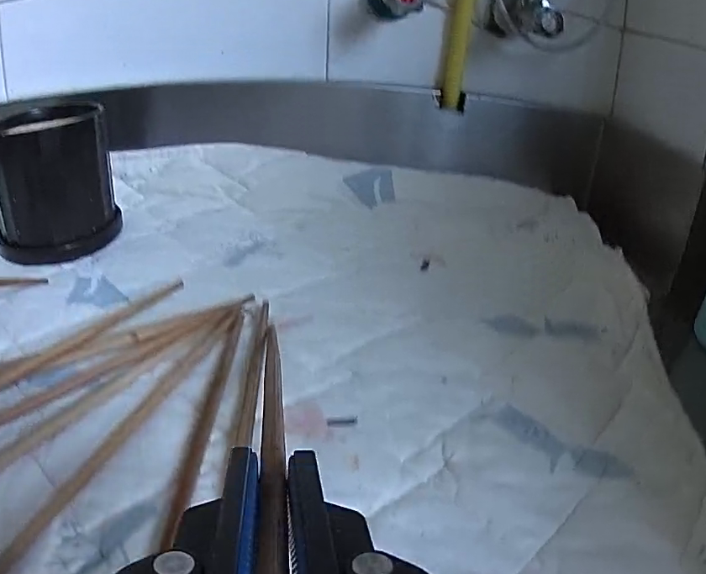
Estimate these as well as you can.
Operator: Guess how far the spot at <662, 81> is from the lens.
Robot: I'd estimate 0.425 meters.
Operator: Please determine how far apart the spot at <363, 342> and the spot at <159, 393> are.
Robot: Close to 0.120 meters.
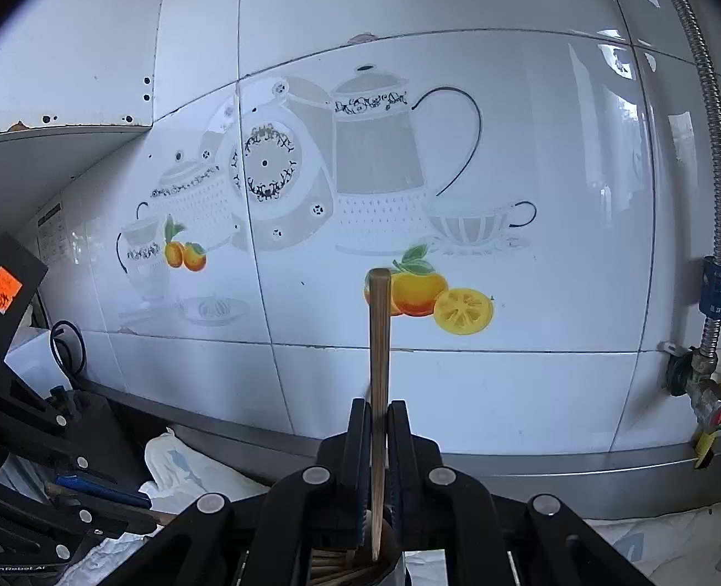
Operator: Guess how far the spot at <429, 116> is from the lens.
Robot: I'd estimate 0.216 meters.
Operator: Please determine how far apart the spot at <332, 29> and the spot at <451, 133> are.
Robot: Close to 0.135 meters.
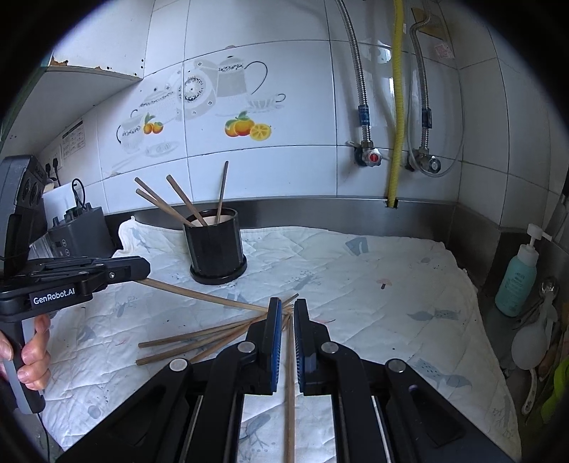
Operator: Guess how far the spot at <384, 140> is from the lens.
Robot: I'd estimate 0.386 meters.
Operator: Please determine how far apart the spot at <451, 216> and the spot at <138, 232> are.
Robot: Close to 0.789 meters.
